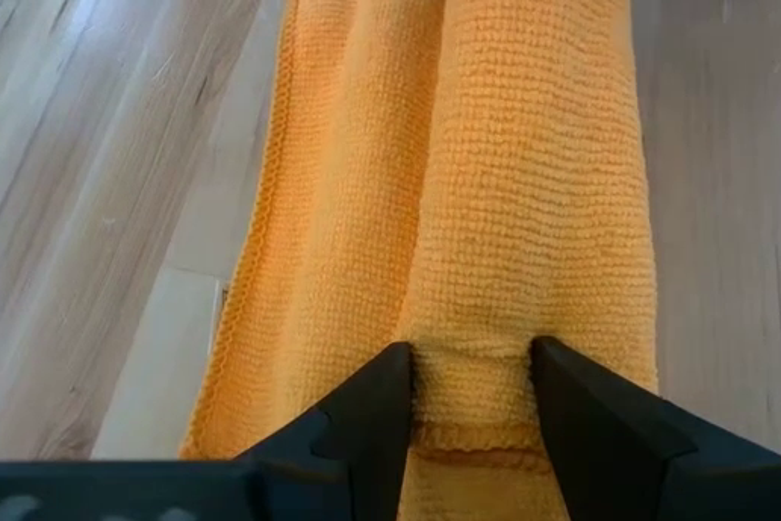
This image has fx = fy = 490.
[request] Tell me the end-effector-frame translation to the orange towel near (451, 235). Measure in centimeters.
[reply] 0.4 centimeters left, then 2.9 centimeters up, then 0.2 centimeters forward
